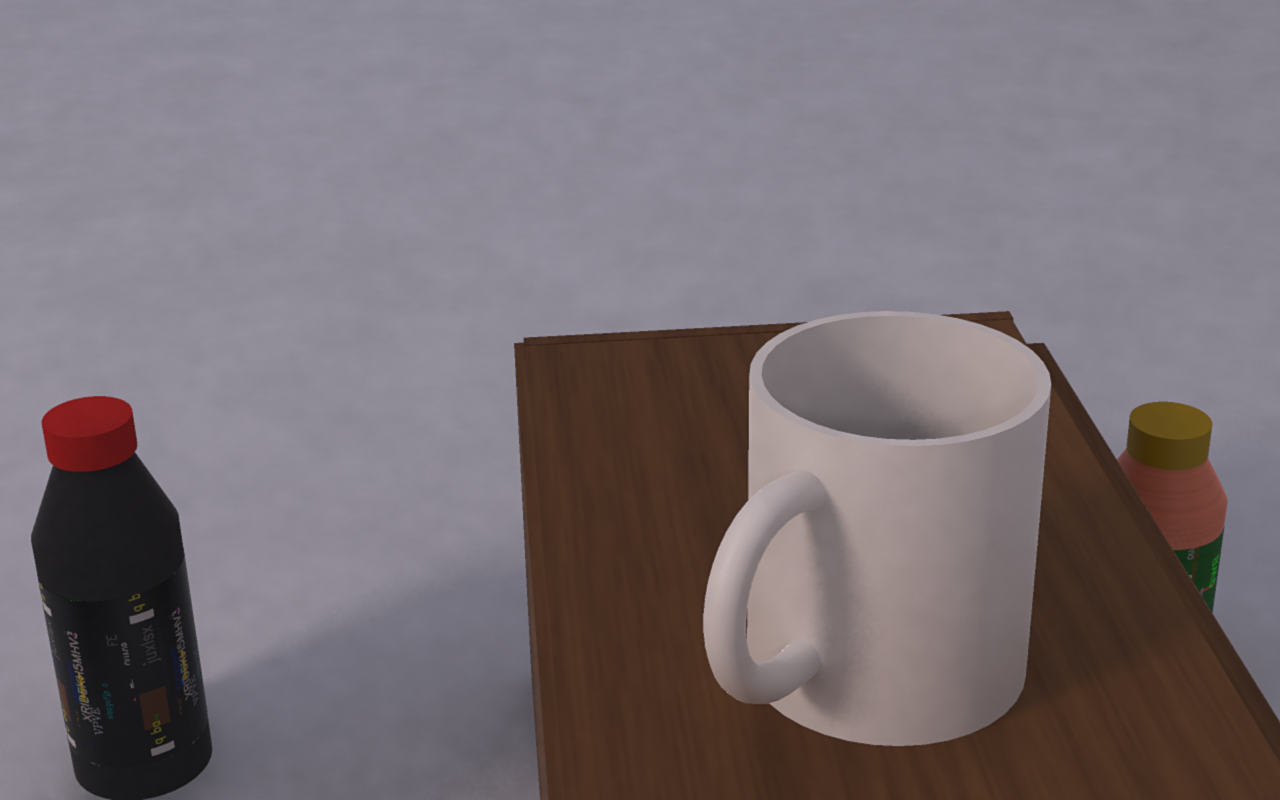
Tell me: the bottle @ x=118, y=608 or the mug @ x=884, y=528, which is nearer the camera? the mug
How far into the scene is pixel x=751, y=167, counting from the camera? Round it. 127 cm
Distance of pixel x=127, y=387 from the lens? Round it. 101 cm
Which sits further from the lens, pixel x=579, y=448 or pixel x=512, y=554? pixel x=512, y=554
Which one is more in the foreground, pixel x=482, y=159 or pixel x=442, y=311? pixel x=442, y=311
Tell me the distance between the mug @ x=884, y=528 and the bottle @ x=118, y=608. Round it. 32 cm
Could you estimate how far pixel x=1220, y=456 is from the camera? Round it. 92 cm
Tell me how far it is between pixel x=442, y=311 and pixel x=482, y=159. Round it. 23 cm
